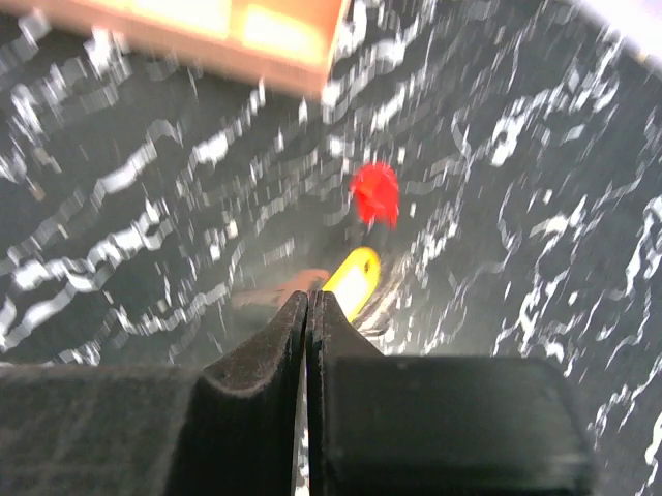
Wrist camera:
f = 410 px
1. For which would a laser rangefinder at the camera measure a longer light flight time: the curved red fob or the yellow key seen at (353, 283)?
the curved red fob
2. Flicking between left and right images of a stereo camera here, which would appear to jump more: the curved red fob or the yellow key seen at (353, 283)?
the yellow key
